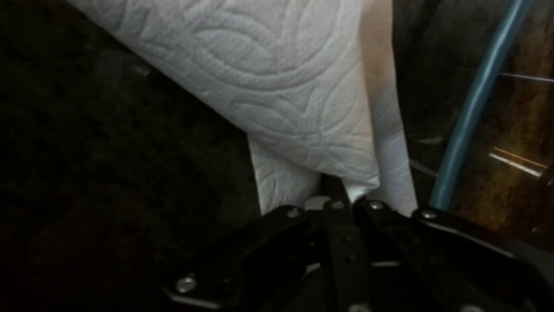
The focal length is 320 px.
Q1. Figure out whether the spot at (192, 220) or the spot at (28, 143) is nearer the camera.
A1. The spot at (28, 143).

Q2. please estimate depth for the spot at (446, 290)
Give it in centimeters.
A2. About 7.4 cm.

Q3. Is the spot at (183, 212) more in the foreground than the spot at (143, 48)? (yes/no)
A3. No.

